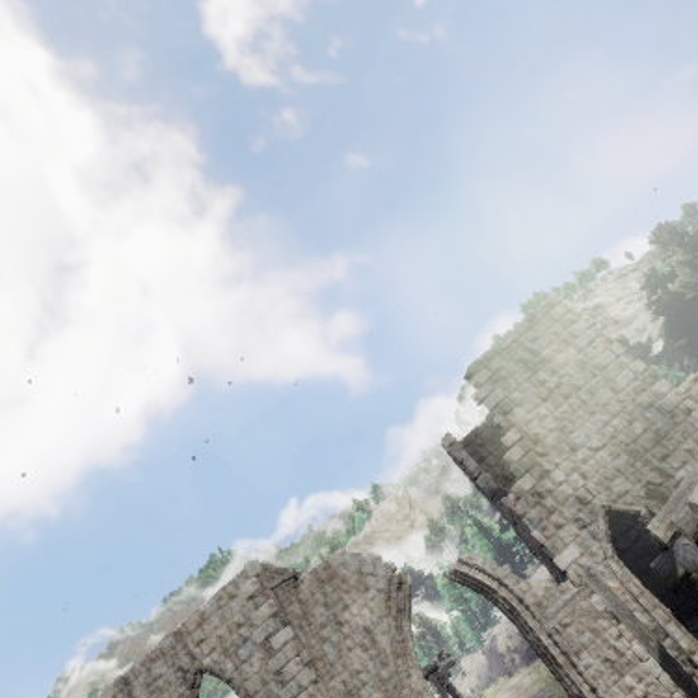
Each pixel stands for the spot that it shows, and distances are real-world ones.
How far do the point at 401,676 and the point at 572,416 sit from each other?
8771mm

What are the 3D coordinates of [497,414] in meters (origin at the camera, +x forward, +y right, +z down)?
(19.42, 4.73, 1.94)

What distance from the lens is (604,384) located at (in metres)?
18.8

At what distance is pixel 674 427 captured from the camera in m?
17.8

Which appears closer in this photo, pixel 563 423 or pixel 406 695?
pixel 406 695

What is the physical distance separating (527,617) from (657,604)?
3.32 metres

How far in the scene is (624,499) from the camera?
17428 millimetres

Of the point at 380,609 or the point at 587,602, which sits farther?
the point at 380,609

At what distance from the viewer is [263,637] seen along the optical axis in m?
18.4

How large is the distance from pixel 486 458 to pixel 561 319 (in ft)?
23.4

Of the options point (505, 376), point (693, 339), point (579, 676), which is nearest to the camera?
point (579, 676)

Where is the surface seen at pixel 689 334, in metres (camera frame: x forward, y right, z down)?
(51.01, 28.73, -1.57)

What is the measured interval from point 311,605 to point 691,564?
12.1 metres

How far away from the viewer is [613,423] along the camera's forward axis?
18.3 m

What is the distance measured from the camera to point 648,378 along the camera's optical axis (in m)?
18.5

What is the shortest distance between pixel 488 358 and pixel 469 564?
6.39 m

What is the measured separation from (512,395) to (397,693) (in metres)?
8.95

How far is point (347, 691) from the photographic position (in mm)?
17673

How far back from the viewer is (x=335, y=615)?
18.5m

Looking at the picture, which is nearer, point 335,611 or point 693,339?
point 335,611

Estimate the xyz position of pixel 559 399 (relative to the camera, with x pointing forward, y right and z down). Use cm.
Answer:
(1903, 656, 144)

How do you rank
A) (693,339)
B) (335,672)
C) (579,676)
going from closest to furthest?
1. (579,676)
2. (335,672)
3. (693,339)

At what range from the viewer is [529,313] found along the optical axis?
20.3 meters
